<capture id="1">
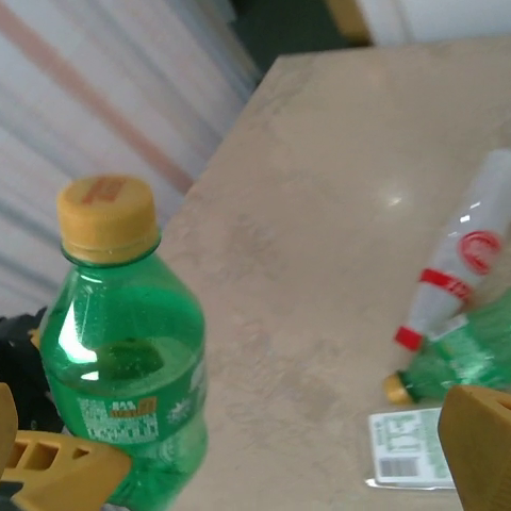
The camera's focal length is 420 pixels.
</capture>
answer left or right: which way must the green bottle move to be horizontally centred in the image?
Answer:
right
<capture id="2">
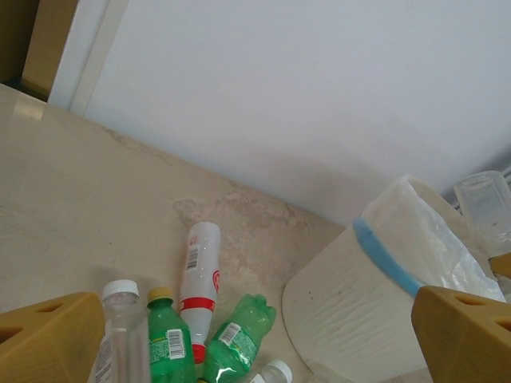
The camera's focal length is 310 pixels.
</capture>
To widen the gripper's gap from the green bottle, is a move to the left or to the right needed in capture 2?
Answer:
right
